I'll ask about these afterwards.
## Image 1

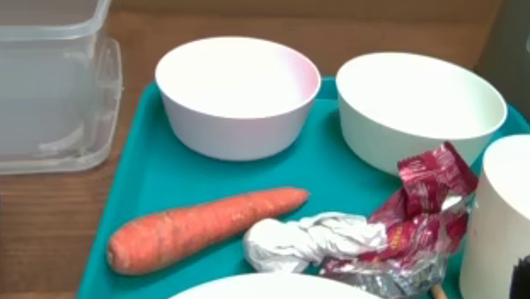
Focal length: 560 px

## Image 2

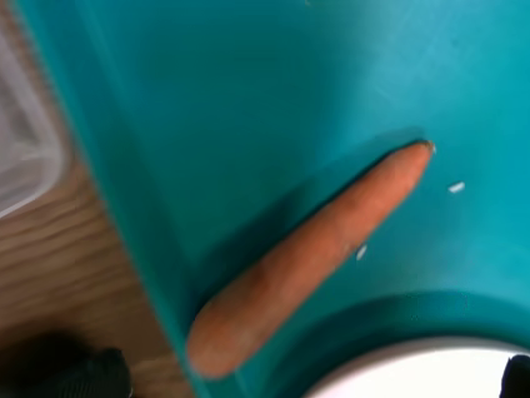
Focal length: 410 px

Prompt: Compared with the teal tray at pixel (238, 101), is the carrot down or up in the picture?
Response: down

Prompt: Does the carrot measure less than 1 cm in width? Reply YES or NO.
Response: NO

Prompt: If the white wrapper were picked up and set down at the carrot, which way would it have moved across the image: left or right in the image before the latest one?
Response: left

